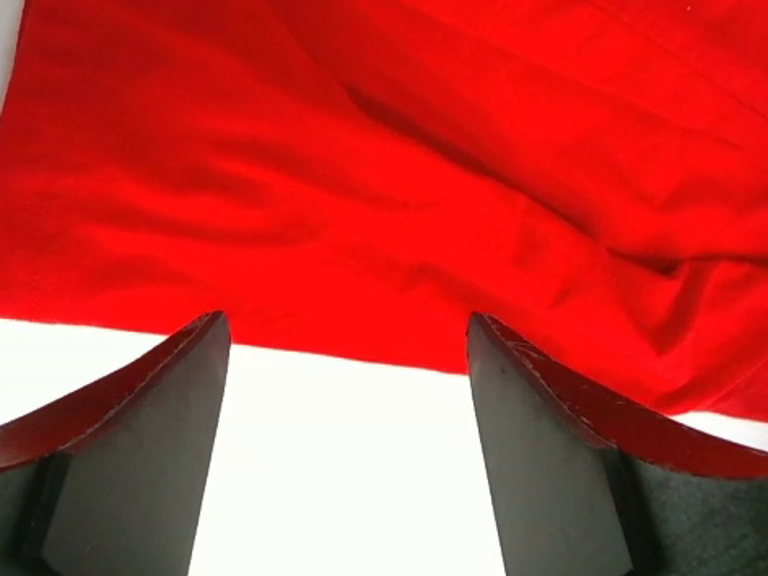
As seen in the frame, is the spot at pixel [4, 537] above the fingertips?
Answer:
No.
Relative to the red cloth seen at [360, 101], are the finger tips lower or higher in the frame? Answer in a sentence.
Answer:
In the frame, the finger tips appear lower than the red cloth seen at [360, 101].
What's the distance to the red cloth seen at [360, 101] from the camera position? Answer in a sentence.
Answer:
In this image, the depth of the red cloth is roughly 0.183m.
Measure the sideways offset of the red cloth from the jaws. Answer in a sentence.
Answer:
The left/right displacement of the red cloth relative to the tool tip is 0.004m right.
